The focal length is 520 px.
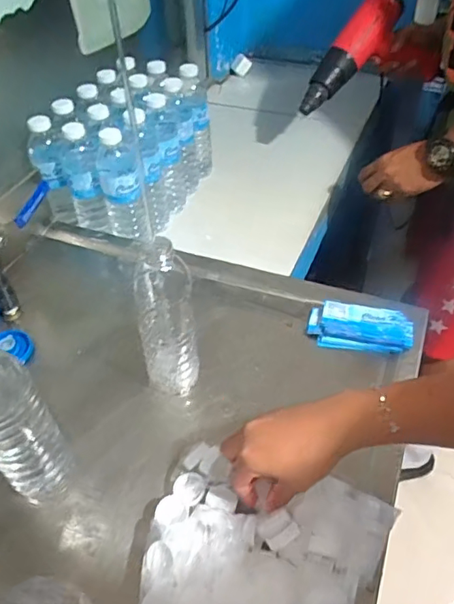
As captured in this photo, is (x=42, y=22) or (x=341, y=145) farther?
(x=341, y=145)

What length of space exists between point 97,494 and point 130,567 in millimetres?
84

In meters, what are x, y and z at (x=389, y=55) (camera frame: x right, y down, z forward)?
(0.304, -0.460, 0.954)

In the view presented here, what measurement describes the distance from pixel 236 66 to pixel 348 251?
2.000 ft

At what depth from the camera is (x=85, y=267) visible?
0.887m

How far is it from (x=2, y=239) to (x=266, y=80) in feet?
2.992

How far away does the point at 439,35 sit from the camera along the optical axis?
0.983m

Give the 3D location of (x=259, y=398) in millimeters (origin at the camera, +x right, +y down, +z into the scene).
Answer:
(39, 117, 625)

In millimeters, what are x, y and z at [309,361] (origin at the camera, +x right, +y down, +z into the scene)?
(105, 75, 656)

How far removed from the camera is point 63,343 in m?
0.709

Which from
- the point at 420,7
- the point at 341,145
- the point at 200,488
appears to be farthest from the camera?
the point at 420,7

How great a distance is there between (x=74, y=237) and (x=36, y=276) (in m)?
0.089

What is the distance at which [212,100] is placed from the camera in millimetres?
1280

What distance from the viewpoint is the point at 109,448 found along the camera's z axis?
58.1 centimetres

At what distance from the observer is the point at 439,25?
97.7 cm

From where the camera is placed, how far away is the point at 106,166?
78.3 centimetres

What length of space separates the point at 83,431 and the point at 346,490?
0.988 feet

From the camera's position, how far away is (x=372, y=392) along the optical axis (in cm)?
42.6

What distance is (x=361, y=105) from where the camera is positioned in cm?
124.9

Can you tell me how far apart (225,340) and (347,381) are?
160 mm

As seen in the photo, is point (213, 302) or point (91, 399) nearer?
point (91, 399)

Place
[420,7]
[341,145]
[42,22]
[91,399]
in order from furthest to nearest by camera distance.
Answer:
1. [420,7]
2. [341,145]
3. [42,22]
4. [91,399]

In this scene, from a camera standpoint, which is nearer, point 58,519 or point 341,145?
point 58,519
